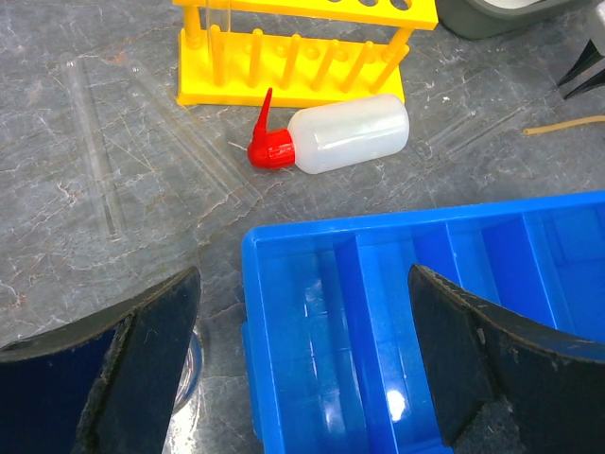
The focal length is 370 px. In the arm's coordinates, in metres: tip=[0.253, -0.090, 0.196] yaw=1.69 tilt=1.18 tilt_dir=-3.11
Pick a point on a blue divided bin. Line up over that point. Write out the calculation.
Blue divided bin: pixel (338, 385)
Where the gripper would land: (263, 309)
Gap right in the picture: about 0.067 m
Gap up in the picture: about -0.062 m
Picture right, in the arm's axes = (cos(yaw), sin(yaw)) = (cos(1.69), sin(1.69)) = (-0.119, 0.993)
Picture up, in the arm's axes = (-sin(yaw), cos(yaw)) = (-0.993, -0.119)
Move = gap right * picture right + gap up * picture up = 0.067 * (-0.119, 0.993) + (-0.062) * (-0.993, -0.119) = (0.054, 0.074) m
Target = tip + move = (0.253, -0.090) + (0.054, 0.074) = (0.307, -0.016) m
Length of the move = sqrt(0.054^2 + 0.074^2) = 0.092 m
Lined up already (within 0.02 m)? 0.092 >= 0.02, so no
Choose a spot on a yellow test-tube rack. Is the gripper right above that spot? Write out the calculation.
Yellow test-tube rack: pixel (219, 73)
Where the gripper would land: (263, 309)
Gap right in the picture: about -0.050 m
Gap up in the picture: about 0.207 m
Picture right, in the arm's axes = (cos(yaw), sin(yaw)) = (cos(1.69), sin(1.69)) = (-0.119, 0.993)
Picture up, in the arm's axes = (-sin(yaw), cos(yaw)) = (-0.993, -0.119)
Move = gap right * picture right + gap up * picture up = -0.050 * (-0.119, 0.993) + 0.207 * (-0.993, -0.119) = (-0.200, -0.074) m
Target = tip + move = (0.253, -0.090) + (-0.200, -0.074) = (0.053, -0.164) m
Length of the move = sqrt((-0.200)^2 + (-0.074)^2) = 0.213 m
Lined up (within 0.02 m)? 0.213 >= 0.02, so no
